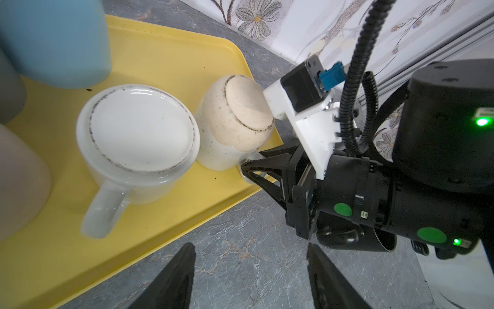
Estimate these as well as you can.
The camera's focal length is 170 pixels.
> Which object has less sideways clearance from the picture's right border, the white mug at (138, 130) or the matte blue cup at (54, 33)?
The white mug
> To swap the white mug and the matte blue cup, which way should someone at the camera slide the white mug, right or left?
Left
